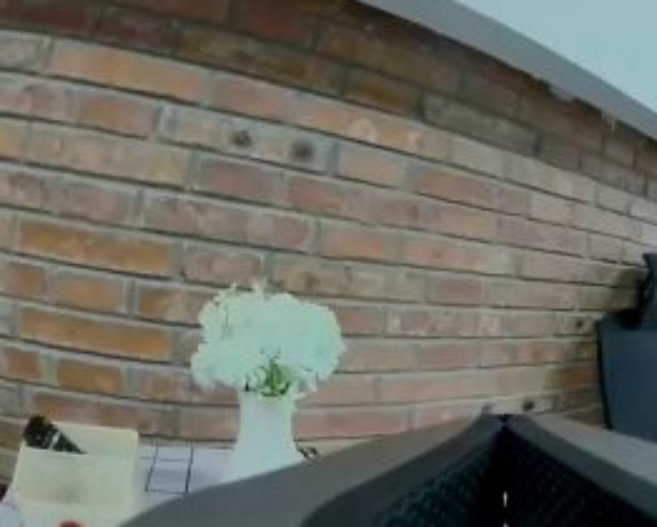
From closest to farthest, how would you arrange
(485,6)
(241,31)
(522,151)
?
(485,6) → (241,31) → (522,151)

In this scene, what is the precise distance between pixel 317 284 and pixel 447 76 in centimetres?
39.0

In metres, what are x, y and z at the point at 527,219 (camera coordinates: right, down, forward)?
(0.354, -0.078, 0.618)

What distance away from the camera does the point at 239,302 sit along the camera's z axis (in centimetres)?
37.1

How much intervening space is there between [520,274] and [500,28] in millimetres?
431

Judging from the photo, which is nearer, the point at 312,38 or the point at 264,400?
the point at 264,400

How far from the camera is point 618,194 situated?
25.39 inches

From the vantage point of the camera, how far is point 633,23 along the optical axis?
440mm

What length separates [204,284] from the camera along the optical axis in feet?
1.850

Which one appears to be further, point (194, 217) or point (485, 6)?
point (194, 217)

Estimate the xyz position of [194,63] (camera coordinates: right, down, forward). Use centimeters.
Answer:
(-20.0, -26.2, 51.4)

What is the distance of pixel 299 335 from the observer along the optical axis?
0.358 m

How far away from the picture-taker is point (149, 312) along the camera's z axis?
558 millimetres

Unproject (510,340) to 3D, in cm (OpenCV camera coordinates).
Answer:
(32.8, 15.2, 65.1)

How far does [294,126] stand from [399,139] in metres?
0.158

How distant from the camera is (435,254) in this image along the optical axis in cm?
60.2

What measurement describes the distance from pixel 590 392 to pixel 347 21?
90.5 centimetres

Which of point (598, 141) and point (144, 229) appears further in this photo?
point (598, 141)

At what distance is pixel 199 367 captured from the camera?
13.45 inches

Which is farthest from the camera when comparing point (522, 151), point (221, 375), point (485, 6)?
point (522, 151)

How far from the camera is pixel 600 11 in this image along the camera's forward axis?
42.8 cm

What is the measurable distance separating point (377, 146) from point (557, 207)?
373 mm

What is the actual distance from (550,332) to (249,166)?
24.39 inches
